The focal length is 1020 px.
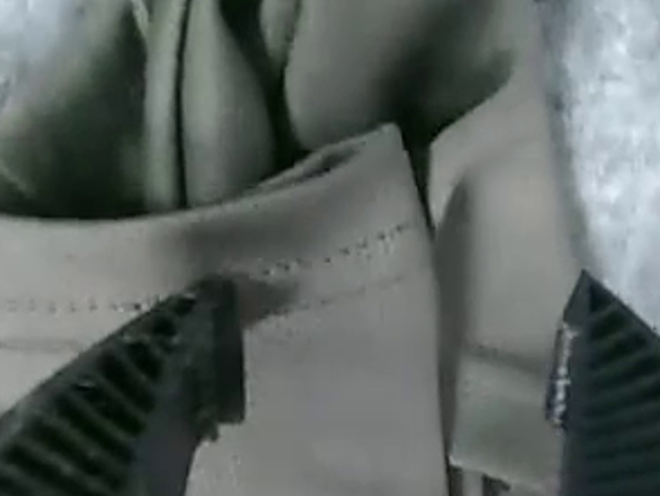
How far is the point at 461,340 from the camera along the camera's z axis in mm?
151

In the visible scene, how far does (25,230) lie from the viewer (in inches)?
5.48

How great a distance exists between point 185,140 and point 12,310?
3.6 cm

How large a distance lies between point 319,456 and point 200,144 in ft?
0.168

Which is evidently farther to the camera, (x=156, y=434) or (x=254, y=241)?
(x=254, y=241)

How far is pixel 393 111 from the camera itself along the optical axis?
0.444 feet

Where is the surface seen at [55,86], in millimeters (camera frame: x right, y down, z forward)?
(-38, -22, 139)

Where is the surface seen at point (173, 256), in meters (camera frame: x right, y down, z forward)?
(-0.021, 0.001, 0.137)

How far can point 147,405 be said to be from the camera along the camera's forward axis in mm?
110

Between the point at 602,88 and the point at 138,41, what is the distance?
0.216ft

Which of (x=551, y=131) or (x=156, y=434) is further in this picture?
(x=551, y=131)

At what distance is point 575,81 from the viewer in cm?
14.4

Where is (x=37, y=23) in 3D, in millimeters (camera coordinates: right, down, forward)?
(-42, -32, 143)

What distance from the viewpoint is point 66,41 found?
0.464 ft

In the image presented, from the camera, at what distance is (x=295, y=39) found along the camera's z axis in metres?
0.130

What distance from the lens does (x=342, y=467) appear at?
0.510 ft

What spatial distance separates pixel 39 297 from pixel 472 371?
6.4cm

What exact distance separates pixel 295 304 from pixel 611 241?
5.2cm

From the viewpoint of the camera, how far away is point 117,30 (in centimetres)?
13.7

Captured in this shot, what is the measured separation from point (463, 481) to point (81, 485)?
0.268 ft

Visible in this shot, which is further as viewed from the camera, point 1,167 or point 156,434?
point 1,167
